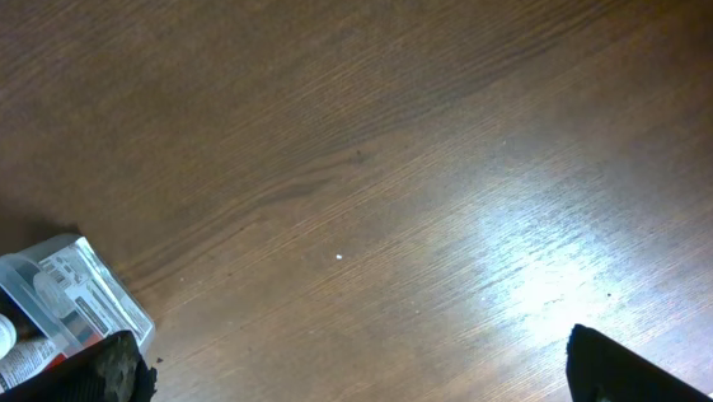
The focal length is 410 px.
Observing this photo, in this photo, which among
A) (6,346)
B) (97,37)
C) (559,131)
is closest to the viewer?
(6,346)

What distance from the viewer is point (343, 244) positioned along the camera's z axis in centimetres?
34.3

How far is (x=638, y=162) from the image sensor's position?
13.95 inches

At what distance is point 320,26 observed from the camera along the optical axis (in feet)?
0.994

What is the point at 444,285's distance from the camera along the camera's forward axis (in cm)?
36.2

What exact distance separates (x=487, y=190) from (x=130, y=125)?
286mm

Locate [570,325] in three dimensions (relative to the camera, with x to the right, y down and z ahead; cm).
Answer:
(19.5, 11.3, 38.3)

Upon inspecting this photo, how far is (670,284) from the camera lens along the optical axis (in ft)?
1.261

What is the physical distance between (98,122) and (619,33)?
1.333ft

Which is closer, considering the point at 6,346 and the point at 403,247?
the point at 6,346

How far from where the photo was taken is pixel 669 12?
32.9cm

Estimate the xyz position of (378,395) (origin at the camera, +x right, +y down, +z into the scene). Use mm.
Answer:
(20, 179, 380)

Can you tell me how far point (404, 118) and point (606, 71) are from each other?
166 millimetres

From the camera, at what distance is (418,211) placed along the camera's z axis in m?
0.344

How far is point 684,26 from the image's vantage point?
1.091 feet

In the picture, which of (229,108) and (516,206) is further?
(516,206)

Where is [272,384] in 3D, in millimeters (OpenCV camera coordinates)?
(-76, 166, 366)

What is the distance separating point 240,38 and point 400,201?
0.175 m

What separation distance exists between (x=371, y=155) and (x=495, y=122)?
4.02 inches

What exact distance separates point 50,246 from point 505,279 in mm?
361

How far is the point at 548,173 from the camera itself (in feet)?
1.143

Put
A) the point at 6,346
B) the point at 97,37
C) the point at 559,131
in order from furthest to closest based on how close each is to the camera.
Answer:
the point at 559,131, the point at 97,37, the point at 6,346

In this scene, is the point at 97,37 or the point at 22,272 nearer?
the point at 22,272
